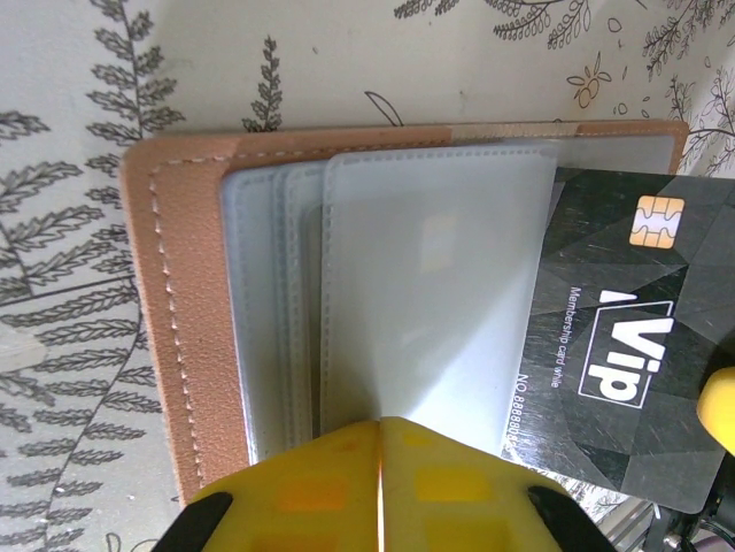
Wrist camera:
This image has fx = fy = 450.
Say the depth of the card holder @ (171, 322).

About 70 mm.

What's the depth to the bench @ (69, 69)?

About 55 mm.

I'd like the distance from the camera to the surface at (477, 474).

About 68 mm.

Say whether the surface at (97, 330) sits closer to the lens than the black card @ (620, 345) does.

Yes.

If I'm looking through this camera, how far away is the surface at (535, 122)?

About 107 mm.

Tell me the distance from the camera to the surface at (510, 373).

About 120 mm.

